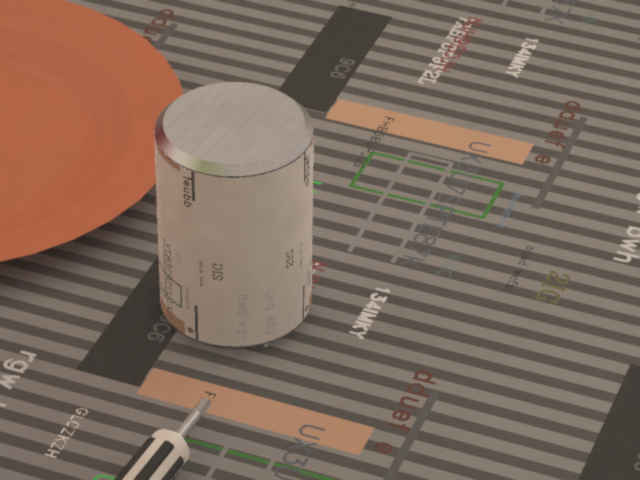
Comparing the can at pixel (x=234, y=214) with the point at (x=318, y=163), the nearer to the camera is the can at pixel (x=234, y=214).
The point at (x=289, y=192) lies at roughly 1.14 metres from the camera.
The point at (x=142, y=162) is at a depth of 1.29 metres.
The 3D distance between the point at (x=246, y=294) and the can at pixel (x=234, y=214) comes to 0.05 metres.
